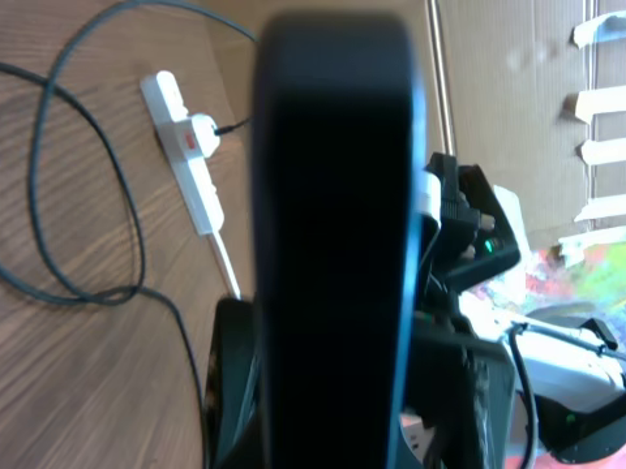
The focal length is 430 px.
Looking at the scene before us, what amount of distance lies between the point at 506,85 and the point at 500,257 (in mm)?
760

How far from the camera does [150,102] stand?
501 millimetres

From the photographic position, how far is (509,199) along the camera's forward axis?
3.190 feet

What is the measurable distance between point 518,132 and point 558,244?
311mm

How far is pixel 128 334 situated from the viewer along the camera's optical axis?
37.2 centimetres

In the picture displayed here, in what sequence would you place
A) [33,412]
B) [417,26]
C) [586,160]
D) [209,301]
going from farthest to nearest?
[586,160]
[417,26]
[209,301]
[33,412]

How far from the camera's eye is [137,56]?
0.508 meters

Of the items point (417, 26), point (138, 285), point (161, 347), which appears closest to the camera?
point (138, 285)

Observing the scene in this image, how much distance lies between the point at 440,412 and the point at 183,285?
0.370m

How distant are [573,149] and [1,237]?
102.8cm

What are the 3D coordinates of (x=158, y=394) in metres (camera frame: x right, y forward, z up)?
(-0.142, 0.395, -0.148)

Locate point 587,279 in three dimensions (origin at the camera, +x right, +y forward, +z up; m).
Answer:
(0.703, 1.052, -0.115)

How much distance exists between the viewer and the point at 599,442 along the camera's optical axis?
0.384m

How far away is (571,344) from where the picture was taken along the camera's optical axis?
36.6 centimetres

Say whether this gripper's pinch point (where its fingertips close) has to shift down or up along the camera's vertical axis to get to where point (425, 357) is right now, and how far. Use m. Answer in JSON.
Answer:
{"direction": "down", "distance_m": 0.020}

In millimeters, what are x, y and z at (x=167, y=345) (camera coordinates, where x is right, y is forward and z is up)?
(-146, 432, -113)

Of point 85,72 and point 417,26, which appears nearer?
point 85,72

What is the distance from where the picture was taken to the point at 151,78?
0.495 metres

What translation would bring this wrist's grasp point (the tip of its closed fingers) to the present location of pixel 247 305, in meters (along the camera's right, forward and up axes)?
(-0.029, 0.078, 0.005)

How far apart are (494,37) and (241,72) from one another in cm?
52.0

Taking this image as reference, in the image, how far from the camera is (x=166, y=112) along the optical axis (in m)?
0.508

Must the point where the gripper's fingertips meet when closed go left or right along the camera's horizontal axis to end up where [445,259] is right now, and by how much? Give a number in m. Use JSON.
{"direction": "right", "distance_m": 0.075}

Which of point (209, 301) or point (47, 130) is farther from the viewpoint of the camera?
point (209, 301)

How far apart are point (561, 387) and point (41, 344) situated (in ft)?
1.351

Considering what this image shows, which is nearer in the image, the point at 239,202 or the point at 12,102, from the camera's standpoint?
the point at 12,102

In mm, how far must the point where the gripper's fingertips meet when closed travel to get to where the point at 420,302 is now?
171

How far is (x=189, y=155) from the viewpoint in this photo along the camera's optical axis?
516mm
